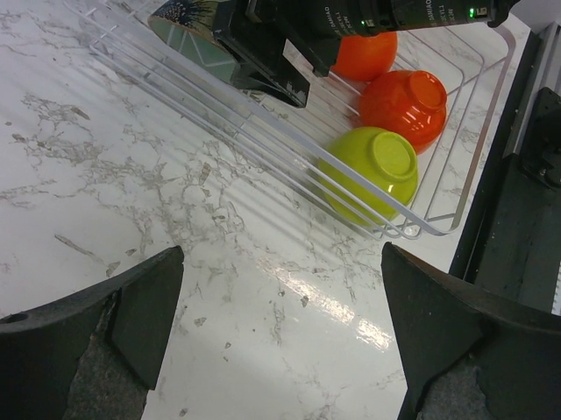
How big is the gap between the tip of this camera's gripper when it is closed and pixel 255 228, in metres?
0.21

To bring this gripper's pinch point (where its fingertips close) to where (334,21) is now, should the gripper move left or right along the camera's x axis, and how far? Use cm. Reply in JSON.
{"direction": "right", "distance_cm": 3.1}

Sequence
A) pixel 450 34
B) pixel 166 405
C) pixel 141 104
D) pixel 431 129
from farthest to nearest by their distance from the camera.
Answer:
pixel 450 34 > pixel 431 129 > pixel 141 104 > pixel 166 405

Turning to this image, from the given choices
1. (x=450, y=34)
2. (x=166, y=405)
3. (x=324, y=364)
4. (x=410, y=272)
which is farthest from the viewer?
(x=450, y=34)

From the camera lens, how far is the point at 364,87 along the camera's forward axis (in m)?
0.47

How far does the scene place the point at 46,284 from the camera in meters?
0.29

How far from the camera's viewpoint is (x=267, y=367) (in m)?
0.32

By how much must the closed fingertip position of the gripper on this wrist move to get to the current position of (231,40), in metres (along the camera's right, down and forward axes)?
(-0.029, -0.116, 0.045)

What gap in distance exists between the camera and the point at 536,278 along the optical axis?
440 mm

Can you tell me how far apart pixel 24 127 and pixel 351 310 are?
0.37 m

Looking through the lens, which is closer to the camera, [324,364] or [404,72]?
[324,364]

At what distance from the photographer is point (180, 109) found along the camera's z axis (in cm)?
37.6

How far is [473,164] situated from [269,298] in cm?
23.4

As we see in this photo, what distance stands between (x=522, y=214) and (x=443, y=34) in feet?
1.04

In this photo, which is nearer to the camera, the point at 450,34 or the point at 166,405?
the point at 166,405

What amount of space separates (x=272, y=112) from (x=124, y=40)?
7.25 inches

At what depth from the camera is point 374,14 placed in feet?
0.63

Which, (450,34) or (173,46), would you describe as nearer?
(173,46)

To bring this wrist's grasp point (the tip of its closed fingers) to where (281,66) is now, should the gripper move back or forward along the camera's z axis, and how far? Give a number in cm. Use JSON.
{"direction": "forward", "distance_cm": 8.8}

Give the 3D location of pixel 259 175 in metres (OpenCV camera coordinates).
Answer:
(-0.029, -0.040, 0.378)

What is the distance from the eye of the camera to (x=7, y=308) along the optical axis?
274 millimetres

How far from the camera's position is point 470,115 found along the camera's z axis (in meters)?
0.51

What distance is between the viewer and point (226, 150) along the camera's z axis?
37.7 centimetres

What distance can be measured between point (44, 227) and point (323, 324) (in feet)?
0.90

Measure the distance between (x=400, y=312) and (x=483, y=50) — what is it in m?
0.62

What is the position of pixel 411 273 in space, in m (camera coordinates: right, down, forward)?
(0.042, 0.021, 0.115)

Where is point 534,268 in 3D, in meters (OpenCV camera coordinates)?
(0.326, 0.075, 0.446)
